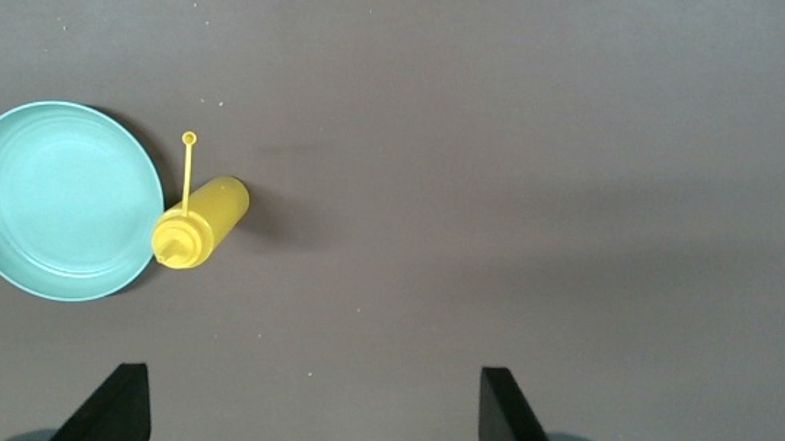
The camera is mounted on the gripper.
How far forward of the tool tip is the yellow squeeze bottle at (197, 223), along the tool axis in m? 0.254 m
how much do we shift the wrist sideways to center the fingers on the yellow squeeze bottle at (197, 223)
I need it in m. 0.105 m left
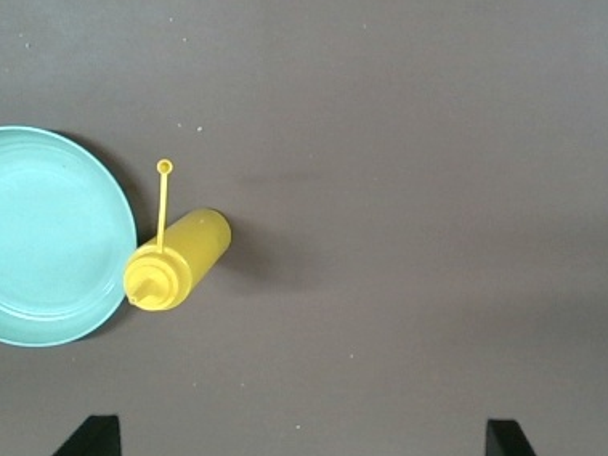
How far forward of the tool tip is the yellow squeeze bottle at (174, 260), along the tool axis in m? 0.255 m
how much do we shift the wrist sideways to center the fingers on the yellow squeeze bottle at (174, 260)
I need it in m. 0.105 m left
